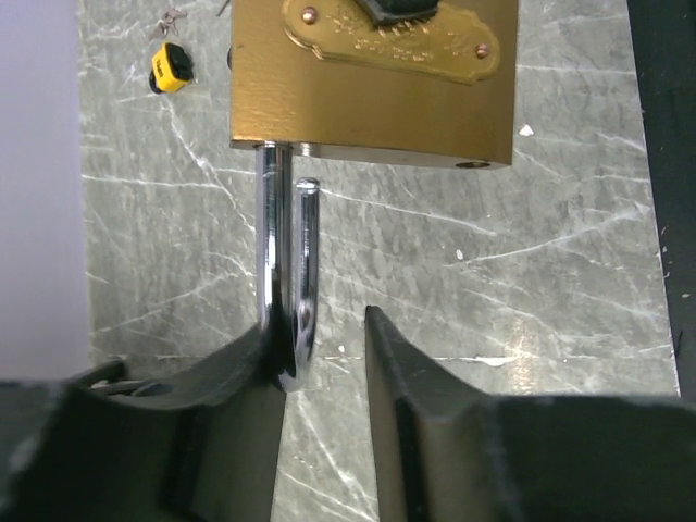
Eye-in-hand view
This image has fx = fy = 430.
The camera is separated from point [585, 262] by 30.0 cm.
The range from the camera to point [54, 133] is 63.0 cm.
The camera is separated from point [497, 25] by 9.6 cm.
